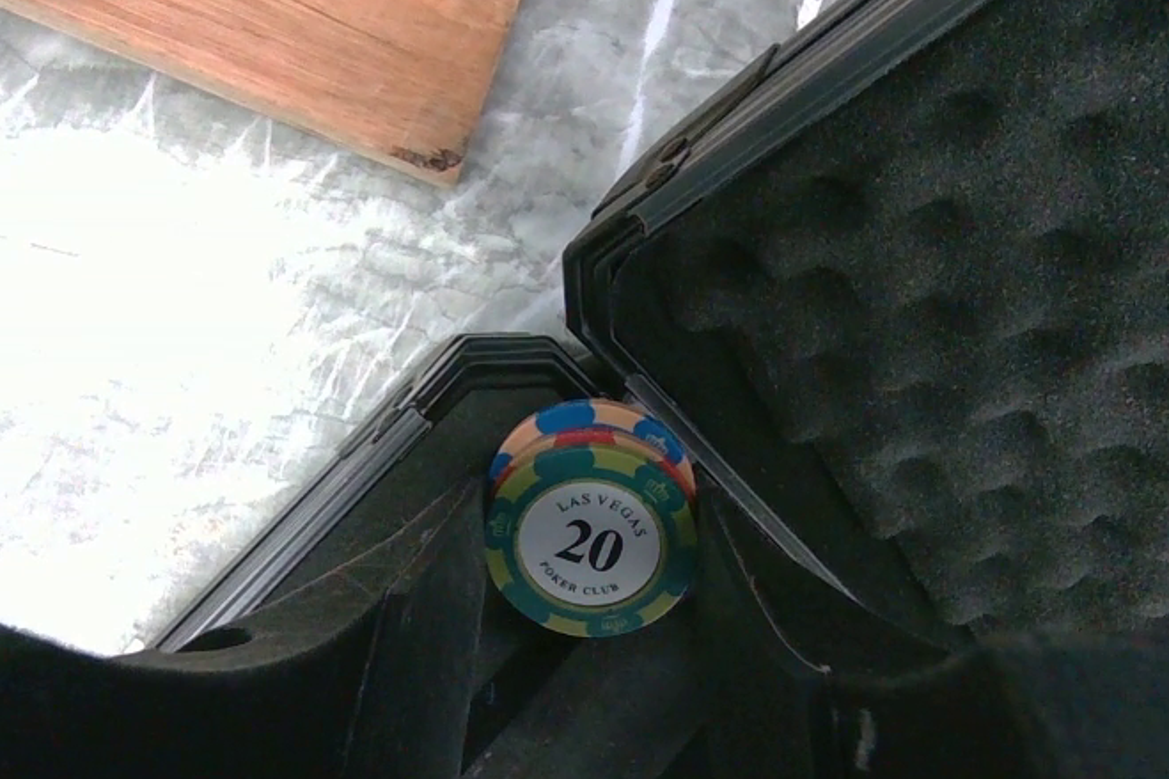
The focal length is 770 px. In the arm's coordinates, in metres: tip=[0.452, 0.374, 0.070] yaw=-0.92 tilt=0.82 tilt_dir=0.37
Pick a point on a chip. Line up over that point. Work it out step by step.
Chip: at (588, 517)
Going straight down, the gripper lands at: (590, 499)
Error right in the image ≈ -0.004 m
Error up in the image ≈ -0.001 m
Image right, in the arm's axes = (cos(yaw), sin(yaw)) = (cos(-0.92), sin(-0.92)) = (0.606, -0.796)
Image up, in the arm's axes = (-sin(yaw), cos(yaw)) = (0.796, 0.606)
Move = error right · image right + error up · image up = -0.004 · (0.606, -0.796) + (-0.001) · (0.796, 0.606) = (-0.003, 0.003) m
Goal = tip + move = (0.452, 0.374) + (-0.003, 0.003) = (0.449, 0.377) m
Length of the move = √((-0.003)² + 0.003²) = 0.004 m
Lined up to begin with (within 0.02 m)? 0.004 < 0.02, so yes
